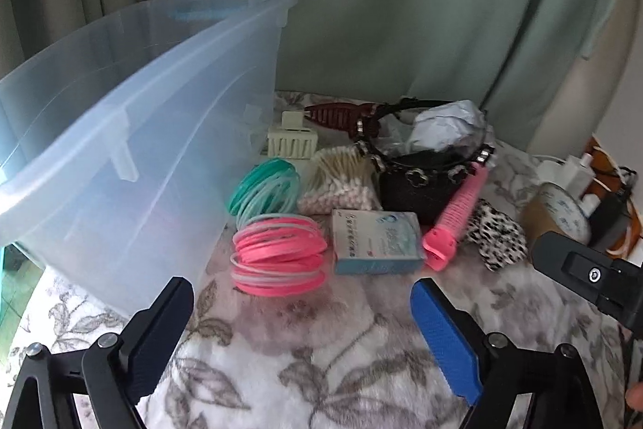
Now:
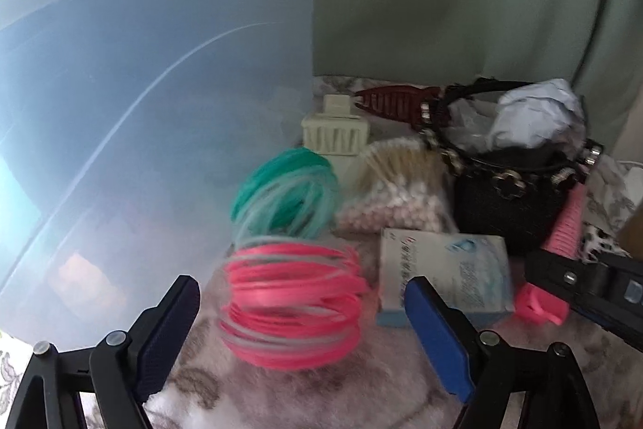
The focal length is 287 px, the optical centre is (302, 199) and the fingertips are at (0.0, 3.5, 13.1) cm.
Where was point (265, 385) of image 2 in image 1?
[264, 320]
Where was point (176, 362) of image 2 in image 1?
[195, 317]
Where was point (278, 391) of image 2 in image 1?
[274, 323]
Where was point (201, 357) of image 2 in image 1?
[215, 308]
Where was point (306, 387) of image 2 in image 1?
[292, 318]
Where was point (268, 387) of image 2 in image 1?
[266, 321]
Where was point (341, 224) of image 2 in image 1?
[302, 208]
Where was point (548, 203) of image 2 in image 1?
[446, 189]
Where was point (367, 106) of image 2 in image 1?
[314, 118]
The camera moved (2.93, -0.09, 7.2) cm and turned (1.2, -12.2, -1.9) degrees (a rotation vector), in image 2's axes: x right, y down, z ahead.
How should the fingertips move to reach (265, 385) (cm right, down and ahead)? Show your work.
In image 1: (264, 320)
Lens distortion: too large to triangulate
Estimated depth: about 11.8 cm
Right of the camera: about -1.8 cm
Down from the camera: about 9.1 cm
From the fingertips = (right, down, depth) - fingertips = (-1.8, 9.1, 11.8) - (0.0, 3.5, 13.1) = (-1.8, 5.6, -1.3) cm
Is that point where the fingertips would close? no
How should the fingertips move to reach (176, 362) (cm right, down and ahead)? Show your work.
In image 1: (195, 317)
Lens distortion: too large to triangulate
Estimated depth: about 12.6 cm
Right of the camera: about -6.8 cm
Down from the camera: about 8.8 cm
From the fingertips = (right, down, depth) - fingertips = (-6.8, 8.8, 12.6) - (0.0, 3.5, 13.1) = (-6.8, 5.3, -0.5) cm
Is that point where the fingertips would close? no
